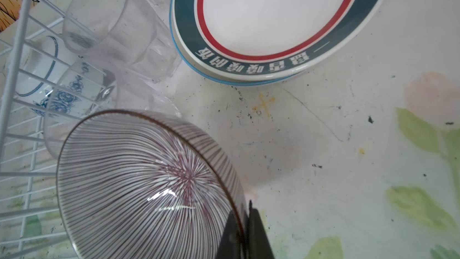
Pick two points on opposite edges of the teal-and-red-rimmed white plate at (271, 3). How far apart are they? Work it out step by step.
Real size: about 18.3 cm
Opposite edges: (171, 9), (375, 9)
Apparent size = 375 - 171 = 204 px
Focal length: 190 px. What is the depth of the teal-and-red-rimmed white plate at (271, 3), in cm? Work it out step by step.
Depth = focal length * real size / apparent size = 190 * 18.3 / 204 = 17.0 cm
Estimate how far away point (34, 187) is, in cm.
27.9
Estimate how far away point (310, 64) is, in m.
0.136
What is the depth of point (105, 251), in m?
0.113
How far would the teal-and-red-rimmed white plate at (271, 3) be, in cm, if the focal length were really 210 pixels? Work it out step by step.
Depth = focal length * real size / apparent size = 210 * 18.3 / 204 = 18.8 cm
